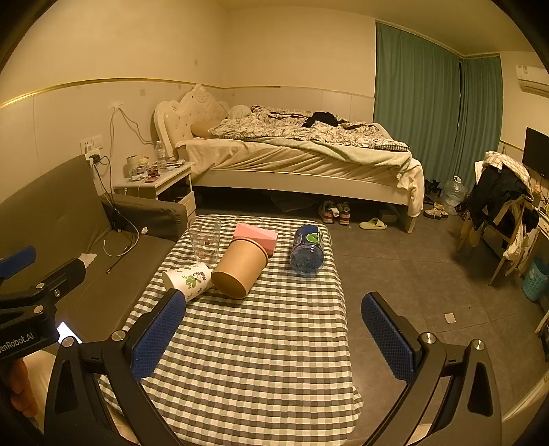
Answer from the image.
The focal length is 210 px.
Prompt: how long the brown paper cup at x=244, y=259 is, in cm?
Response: 11.3 cm.

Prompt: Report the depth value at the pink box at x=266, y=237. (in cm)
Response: 47.4 cm.

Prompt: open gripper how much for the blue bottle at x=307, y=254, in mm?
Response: 64 mm.

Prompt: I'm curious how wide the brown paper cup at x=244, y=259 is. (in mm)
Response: 74 mm.

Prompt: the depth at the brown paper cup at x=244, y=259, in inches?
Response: 14.6 in.

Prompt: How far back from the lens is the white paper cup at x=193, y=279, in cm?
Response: 34.6 cm.

